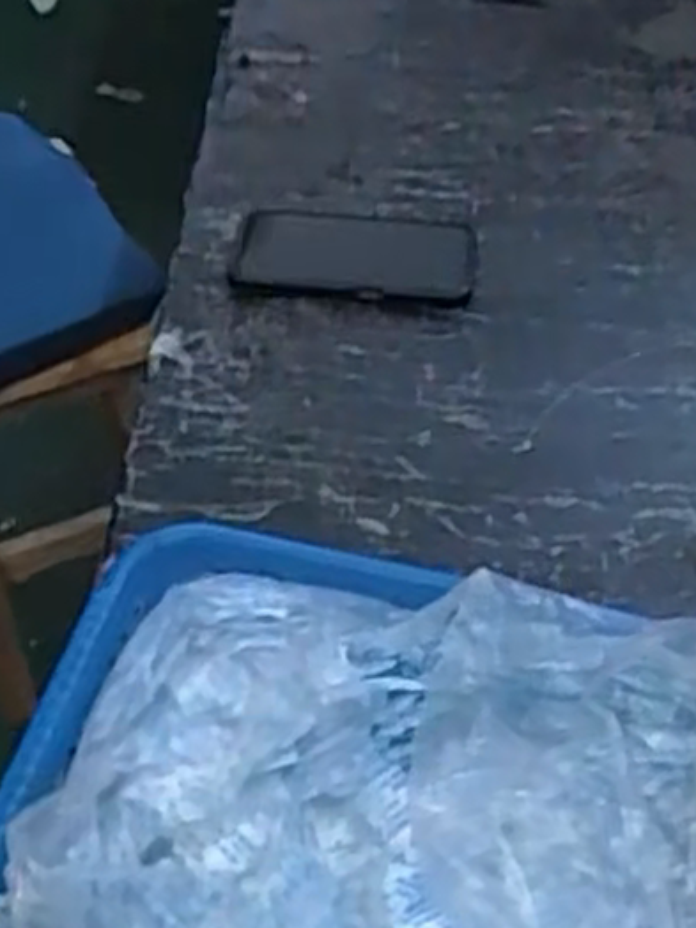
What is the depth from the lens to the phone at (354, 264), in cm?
96.2
